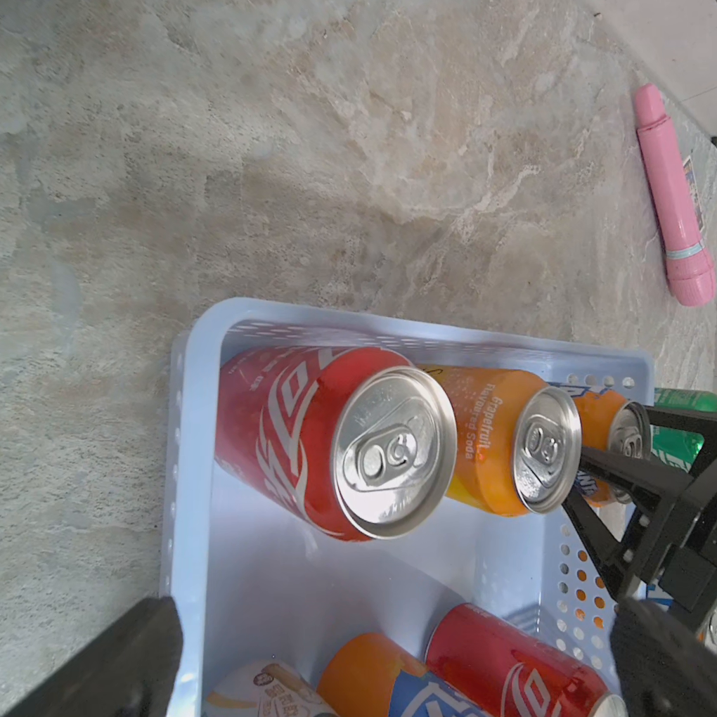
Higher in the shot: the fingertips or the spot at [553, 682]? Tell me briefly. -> The fingertips are higher in the shot.
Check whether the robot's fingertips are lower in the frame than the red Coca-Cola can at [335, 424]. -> Yes.
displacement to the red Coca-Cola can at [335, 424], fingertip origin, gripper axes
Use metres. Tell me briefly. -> The fingertips need to go 0.019 m to the left, 0.005 m up and 0.055 m forward.
